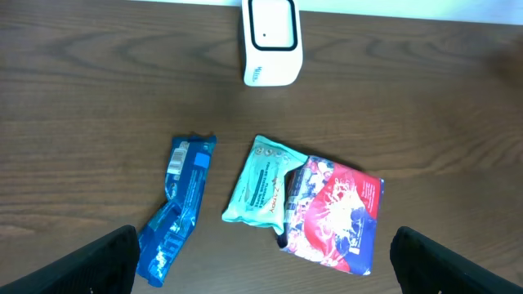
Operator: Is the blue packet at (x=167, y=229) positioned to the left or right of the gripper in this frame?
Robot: Left
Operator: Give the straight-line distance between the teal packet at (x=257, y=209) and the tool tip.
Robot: 24.9 centimetres
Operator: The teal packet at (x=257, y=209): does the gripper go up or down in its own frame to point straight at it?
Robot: Down
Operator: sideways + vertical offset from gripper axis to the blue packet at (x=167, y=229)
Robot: Left: 11.1 centimetres, down: 15.0 centimetres
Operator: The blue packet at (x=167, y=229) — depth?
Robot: 30.8 centimetres
